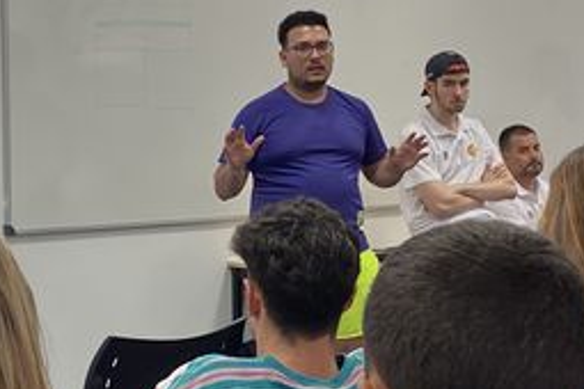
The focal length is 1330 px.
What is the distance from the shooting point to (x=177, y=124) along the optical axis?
202 inches

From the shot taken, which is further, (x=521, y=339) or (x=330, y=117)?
(x=330, y=117)

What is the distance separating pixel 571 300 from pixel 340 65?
459cm

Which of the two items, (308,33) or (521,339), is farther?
(308,33)

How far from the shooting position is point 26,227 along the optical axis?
186 inches

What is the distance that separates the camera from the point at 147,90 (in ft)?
16.5

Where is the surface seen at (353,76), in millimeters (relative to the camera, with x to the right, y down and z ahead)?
(258, -496, 5624)

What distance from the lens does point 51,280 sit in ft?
15.8

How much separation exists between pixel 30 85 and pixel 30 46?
0.14m

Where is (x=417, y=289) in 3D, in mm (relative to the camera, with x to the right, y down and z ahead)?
(95, 72, 1024)

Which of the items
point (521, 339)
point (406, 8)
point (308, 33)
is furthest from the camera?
point (406, 8)

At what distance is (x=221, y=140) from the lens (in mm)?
5258

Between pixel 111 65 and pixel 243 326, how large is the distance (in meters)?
1.64

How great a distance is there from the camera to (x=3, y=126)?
4658 mm

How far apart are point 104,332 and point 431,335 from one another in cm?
409

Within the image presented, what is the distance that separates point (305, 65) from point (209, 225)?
95cm

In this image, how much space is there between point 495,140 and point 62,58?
87.3 inches

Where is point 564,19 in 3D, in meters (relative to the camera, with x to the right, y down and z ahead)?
(1.29, -0.83, 6.44)

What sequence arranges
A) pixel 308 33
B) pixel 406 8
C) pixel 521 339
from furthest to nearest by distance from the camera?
pixel 406 8 → pixel 308 33 → pixel 521 339

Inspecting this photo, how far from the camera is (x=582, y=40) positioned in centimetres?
653

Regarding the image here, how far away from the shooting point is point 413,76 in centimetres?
583

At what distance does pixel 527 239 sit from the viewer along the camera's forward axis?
3.54 ft

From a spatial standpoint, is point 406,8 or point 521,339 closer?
point 521,339
